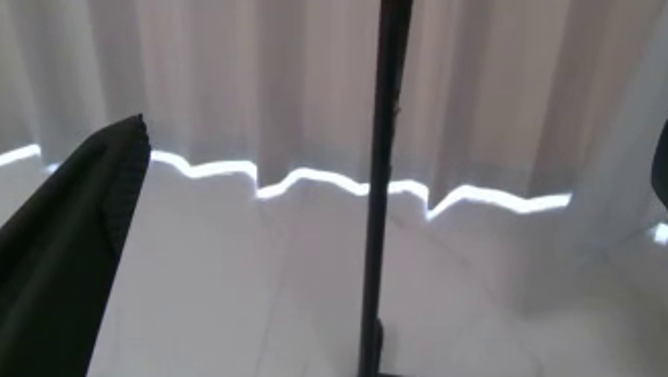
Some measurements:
Find the depth of the spot at (544,45). (in m)
=> 1.42 m
Could you figure out which of the spot at (249,166) and the spot at (512,345) is farther away?
=> the spot at (249,166)
What's the depth to the spot at (416,121) (m)?
=> 1.58 m
For this image, determine the depth of the spot at (422,11). (in m)
=> 1.41 m
From where the camera sits, does the spot at (196,351) lie nearer than the spot at (31,84)?
=> yes
